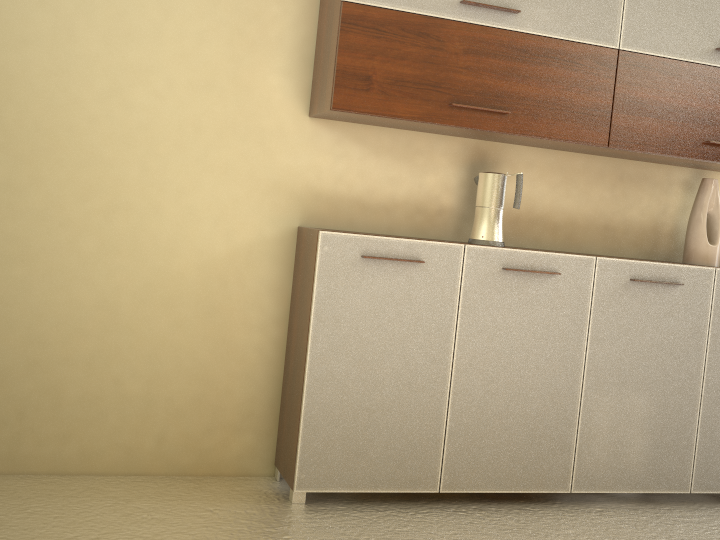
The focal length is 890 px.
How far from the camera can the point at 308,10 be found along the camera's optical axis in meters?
3.48

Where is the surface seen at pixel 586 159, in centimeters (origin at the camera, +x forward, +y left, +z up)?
(391, -100, 49)

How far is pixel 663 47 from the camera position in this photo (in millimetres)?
3583

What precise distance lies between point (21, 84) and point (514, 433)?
2289 mm

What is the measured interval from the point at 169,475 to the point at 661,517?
197 centimetres

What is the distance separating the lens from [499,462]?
3.52 meters

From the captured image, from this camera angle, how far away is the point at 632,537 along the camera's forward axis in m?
3.32

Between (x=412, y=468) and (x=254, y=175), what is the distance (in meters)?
1.29

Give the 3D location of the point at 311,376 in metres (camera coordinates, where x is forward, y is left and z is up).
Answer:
(3.26, 0.18, -0.39)

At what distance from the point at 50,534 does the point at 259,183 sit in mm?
1472

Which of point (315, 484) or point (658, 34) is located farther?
point (658, 34)

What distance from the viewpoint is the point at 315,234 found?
10.7 feet

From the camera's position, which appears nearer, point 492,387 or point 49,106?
point 49,106

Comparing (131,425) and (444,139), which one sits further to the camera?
(444,139)

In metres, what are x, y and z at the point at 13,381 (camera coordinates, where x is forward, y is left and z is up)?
(3.28, 1.28, -0.41)

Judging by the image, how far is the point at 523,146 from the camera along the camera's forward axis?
381 centimetres

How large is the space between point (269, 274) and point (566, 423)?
134 cm

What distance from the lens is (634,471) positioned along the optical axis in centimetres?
372

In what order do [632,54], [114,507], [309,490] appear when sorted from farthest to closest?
[632,54], [309,490], [114,507]

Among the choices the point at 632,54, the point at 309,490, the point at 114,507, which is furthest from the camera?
the point at 632,54

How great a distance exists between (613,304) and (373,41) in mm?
1440

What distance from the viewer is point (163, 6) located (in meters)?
3.32

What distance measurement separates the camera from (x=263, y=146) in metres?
3.48
